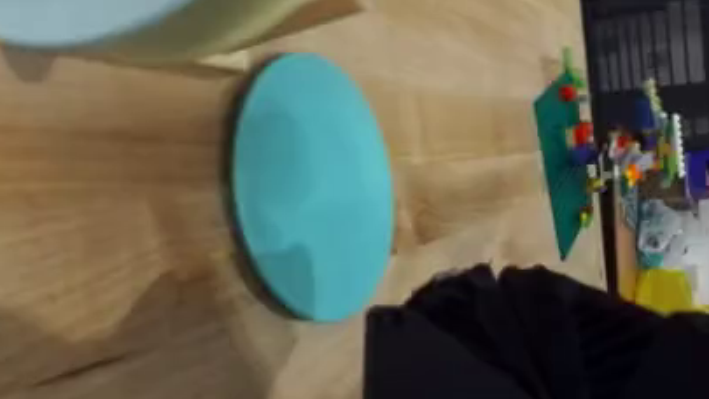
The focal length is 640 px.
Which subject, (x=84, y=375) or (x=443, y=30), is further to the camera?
(x=443, y=30)

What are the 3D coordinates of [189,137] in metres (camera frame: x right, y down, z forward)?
(-0.057, -0.021, 0.221)

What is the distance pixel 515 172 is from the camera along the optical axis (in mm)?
522

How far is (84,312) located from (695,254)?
234.2cm

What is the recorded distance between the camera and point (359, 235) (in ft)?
0.97

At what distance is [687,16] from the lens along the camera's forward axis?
1.75 m

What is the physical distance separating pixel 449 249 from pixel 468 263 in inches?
1.28

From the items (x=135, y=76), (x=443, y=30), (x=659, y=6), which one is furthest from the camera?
(x=659, y=6)

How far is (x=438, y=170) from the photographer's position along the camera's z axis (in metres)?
0.39

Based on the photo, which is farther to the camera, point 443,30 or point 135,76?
point 443,30

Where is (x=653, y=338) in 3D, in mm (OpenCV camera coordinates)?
(74, 34, 156)

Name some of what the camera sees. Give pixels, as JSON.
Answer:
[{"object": "dish rack", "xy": [303, 21]}]

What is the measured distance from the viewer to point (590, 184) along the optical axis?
0.72 meters

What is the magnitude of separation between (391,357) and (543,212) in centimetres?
46.6

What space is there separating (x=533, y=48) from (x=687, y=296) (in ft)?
5.14

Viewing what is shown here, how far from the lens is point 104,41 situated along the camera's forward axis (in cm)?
11.6

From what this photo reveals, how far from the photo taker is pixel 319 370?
0.27 metres

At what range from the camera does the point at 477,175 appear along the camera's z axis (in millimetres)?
448
